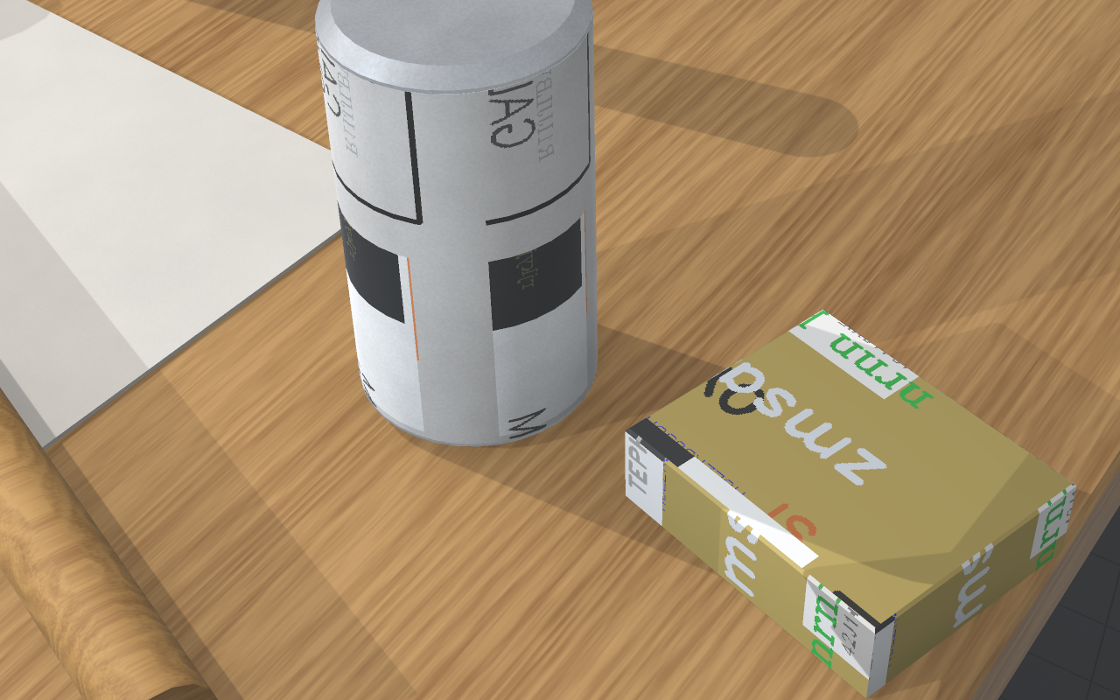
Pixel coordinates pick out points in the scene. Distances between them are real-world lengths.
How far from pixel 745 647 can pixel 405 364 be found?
11.3cm

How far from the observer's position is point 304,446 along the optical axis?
1.698 ft

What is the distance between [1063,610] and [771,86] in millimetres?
428

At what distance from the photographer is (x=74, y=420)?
0.53 meters

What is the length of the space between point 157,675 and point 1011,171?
12.36 inches

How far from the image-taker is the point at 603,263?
57.1 cm

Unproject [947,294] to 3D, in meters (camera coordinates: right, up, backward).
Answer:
(0.112, 0.016, -0.557)

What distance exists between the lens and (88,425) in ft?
1.72

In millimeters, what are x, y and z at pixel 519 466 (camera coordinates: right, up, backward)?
(-11, -31, -510)

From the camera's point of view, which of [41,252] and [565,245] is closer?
[565,245]

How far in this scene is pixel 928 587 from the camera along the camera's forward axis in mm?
443

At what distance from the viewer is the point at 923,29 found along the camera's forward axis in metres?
0.66

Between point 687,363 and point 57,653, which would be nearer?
point 57,653

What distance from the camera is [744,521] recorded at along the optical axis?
46.0 centimetres

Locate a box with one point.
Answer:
(847,498)

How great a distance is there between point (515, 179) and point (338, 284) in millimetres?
127

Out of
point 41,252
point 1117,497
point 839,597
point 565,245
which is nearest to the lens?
point 839,597

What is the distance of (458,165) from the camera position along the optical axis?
448 mm
